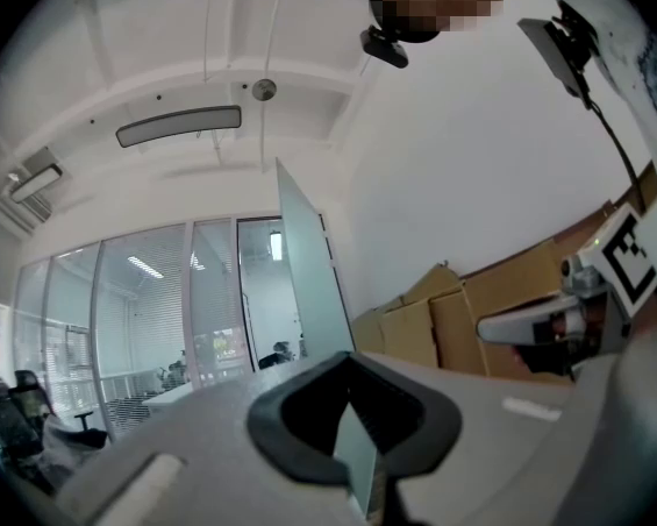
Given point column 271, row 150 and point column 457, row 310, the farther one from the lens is point column 271, row 150.
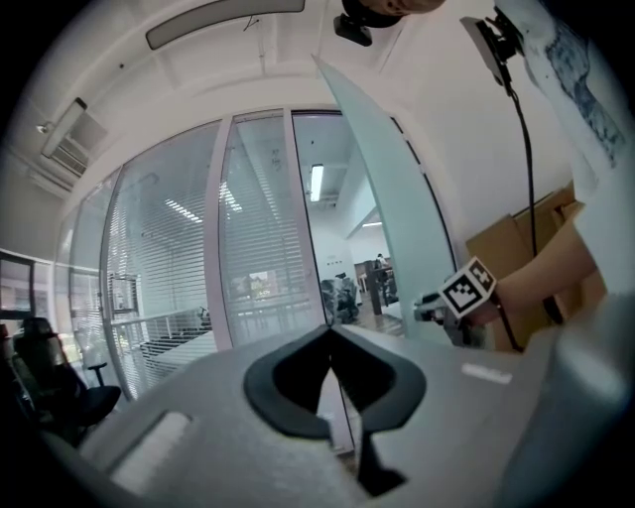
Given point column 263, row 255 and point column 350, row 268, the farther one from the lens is point column 350, row 268.
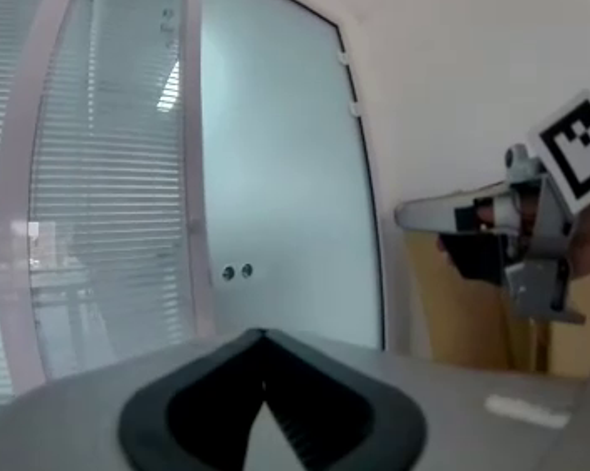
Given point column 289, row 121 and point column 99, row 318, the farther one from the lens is point column 289, row 121.
